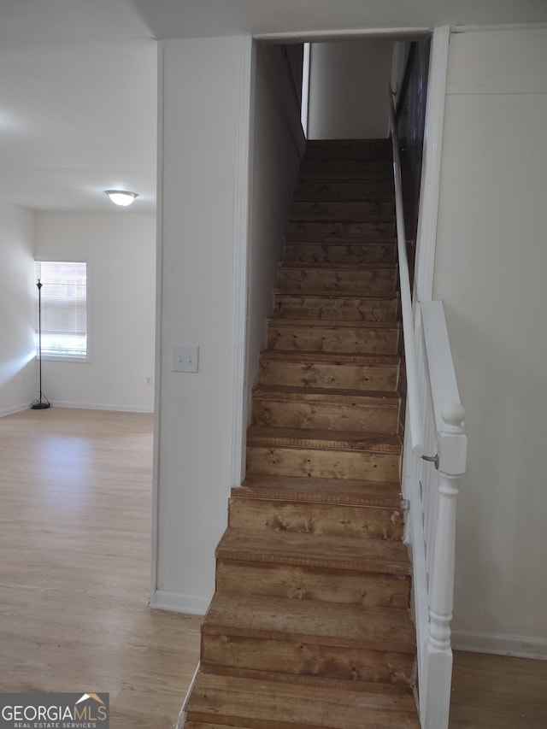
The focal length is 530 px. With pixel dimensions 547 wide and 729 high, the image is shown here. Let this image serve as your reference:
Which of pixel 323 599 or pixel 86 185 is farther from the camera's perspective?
pixel 86 185

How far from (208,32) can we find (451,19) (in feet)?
3.16

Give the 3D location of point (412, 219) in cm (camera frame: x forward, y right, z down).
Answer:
(296, 78, -82)

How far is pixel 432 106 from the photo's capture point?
6.98 ft

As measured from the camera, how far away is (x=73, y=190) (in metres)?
5.40

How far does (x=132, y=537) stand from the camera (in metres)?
3.20

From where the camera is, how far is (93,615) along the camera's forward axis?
240cm

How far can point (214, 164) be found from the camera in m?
2.27

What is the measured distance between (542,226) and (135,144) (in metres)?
2.87

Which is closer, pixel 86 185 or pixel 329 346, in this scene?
pixel 329 346

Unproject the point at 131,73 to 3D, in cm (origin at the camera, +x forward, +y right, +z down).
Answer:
(256, -69, -142)

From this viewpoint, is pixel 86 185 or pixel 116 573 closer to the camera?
pixel 116 573

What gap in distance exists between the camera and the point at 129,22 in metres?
2.08

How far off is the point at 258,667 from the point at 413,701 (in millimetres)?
539

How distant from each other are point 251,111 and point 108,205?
4.44 m

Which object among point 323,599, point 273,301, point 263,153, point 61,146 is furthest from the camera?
point 61,146

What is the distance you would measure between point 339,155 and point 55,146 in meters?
2.29

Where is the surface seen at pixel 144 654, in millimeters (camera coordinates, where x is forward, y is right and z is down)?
(2158, -530, 1187)

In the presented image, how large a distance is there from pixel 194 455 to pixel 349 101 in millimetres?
5074

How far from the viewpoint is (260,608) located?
2.01 m

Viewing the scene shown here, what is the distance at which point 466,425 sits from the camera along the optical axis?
7.29 ft

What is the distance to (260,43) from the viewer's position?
7.39ft

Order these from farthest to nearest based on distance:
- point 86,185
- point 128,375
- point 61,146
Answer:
1. point 128,375
2. point 86,185
3. point 61,146
